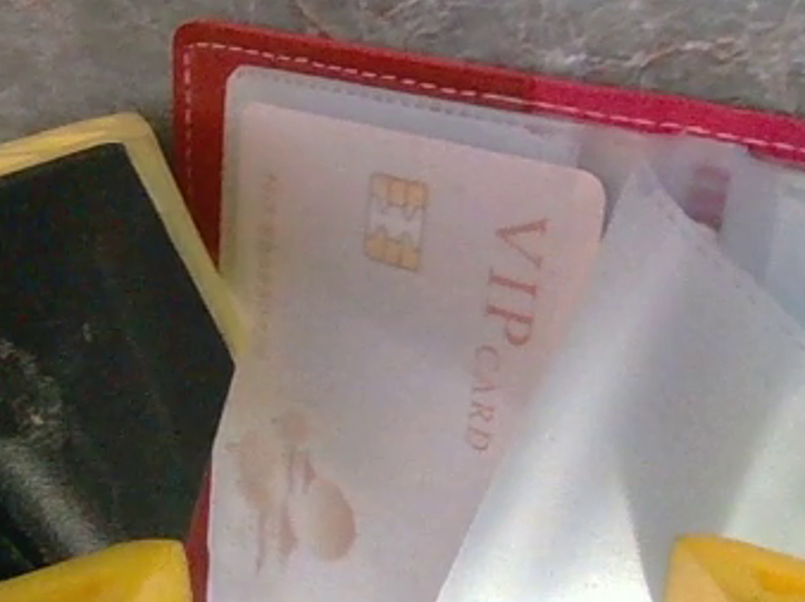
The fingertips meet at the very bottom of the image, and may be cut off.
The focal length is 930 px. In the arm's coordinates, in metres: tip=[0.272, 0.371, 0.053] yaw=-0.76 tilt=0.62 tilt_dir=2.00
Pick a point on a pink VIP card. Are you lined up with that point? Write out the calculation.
Pink VIP card: pixel (367, 384)
Spot straight below the gripper: (518, 496)
Error right in the image ≈ -0.027 m
Error up in the image ≈ 0.006 m
Image right, in the arm's axes = (cos(yaw), sin(yaw)) = (cos(-0.76), sin(-0.76)) = (0.725, -0.689)
Image up, in the arm's axes = (-sin(yaw), cos(yaw)) = (0.689, 0.725)
Move = error right · image right + error up · image up = -0.027 · (0.725, -0.689) + 0.006 · (0.689, 0.725) = (-0.015, 0.023) m
Goal = tip + move = (0.272, 0.371) + (-0.015, 0.023) = (0.257, 0.394) m
Length of the move = √((-0.015)² + 0.023²) = 0.027 m
Lined up (within 0.02 m)? 0.027 ≥ 0.02, so no
